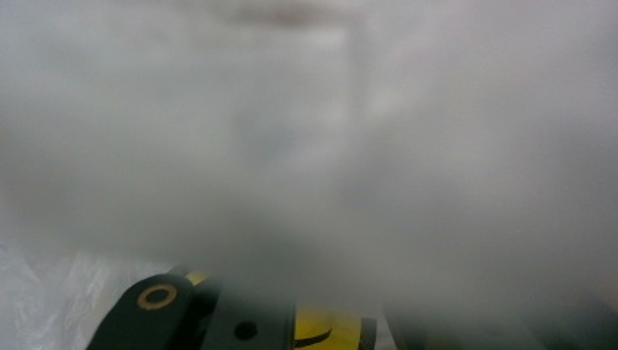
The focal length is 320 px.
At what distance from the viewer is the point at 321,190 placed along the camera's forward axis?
0.399ft
